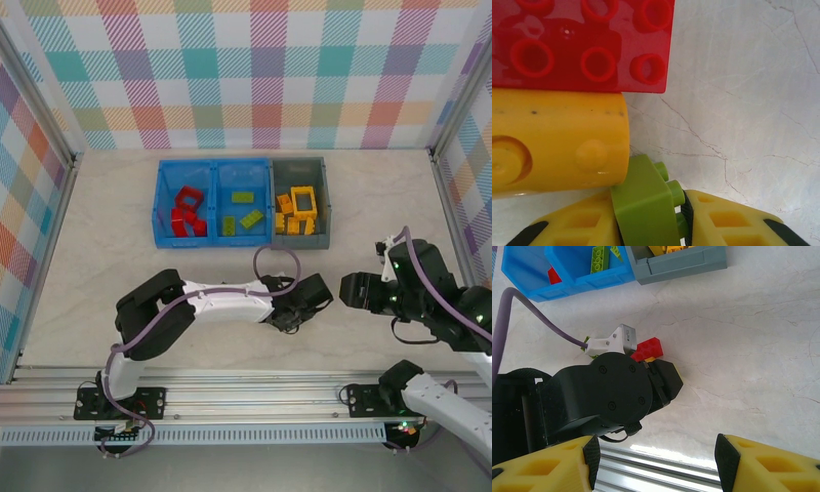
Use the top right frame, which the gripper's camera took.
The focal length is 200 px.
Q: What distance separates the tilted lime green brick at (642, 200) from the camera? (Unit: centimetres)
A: about 6.3 cm
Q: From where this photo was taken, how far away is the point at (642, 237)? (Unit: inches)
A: about 2.6 in
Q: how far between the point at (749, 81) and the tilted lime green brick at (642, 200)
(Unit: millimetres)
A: about 84 mm
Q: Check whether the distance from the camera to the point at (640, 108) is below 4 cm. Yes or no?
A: no
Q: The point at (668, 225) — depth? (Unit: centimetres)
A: about 6.8 cm
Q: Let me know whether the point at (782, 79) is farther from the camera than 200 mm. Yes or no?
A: no
